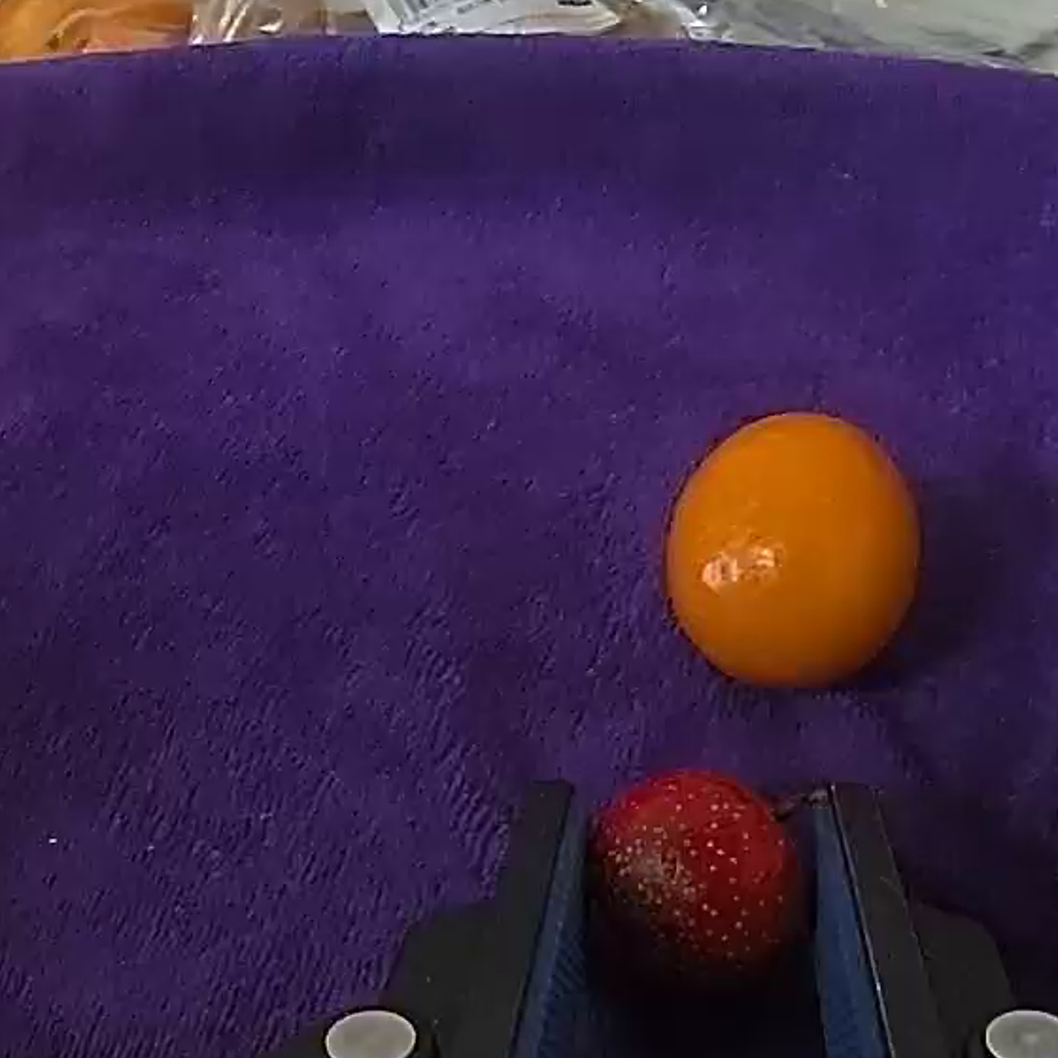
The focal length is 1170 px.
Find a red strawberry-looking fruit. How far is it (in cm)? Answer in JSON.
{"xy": [696, 877], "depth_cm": 10.9}
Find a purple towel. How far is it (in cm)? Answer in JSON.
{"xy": [225, 410], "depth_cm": 18.4}
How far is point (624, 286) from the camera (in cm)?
20.2
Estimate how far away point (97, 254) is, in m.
0.217
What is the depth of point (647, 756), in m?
0.140
